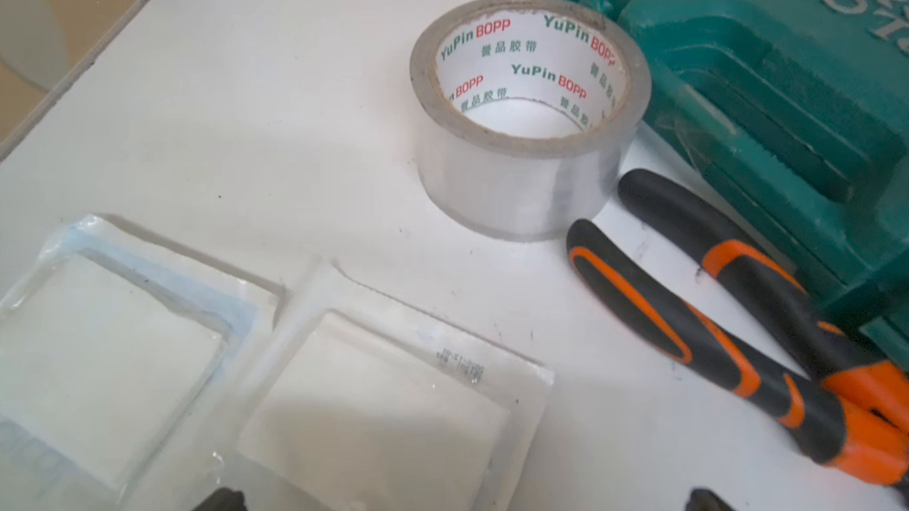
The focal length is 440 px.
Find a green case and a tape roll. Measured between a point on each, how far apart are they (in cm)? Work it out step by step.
Green case: at (878, 71), depth: about 16.3 cm
Tape roll: at (517, 173), depth: about 15.7 cm
Offset across the image: about 13.9 cm
Depth offset = 16.3 - 15.7 = 0.6 cm
Distance = sqrt(offset across the image^2 + depth offset^2) = sqrt(13.9^2 + 0.6^2) = 13.9 cm
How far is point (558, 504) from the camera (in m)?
0.138
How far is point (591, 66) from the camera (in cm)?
19.8
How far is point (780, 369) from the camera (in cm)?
14.2
